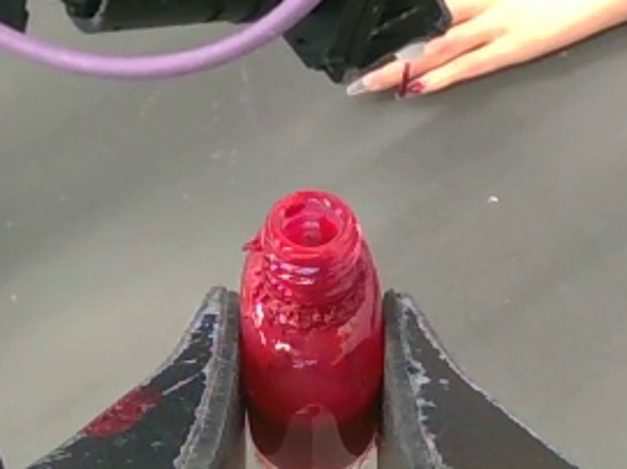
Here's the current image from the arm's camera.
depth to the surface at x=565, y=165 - 479 millimeters
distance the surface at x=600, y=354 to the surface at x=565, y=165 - 110 millimeters
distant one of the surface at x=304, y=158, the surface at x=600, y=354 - The surface at x=304, y=158
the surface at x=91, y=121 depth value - 581 millimeters
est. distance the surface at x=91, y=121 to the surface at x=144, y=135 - 43 millimeters
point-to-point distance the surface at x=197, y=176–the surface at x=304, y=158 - 65 millimeters
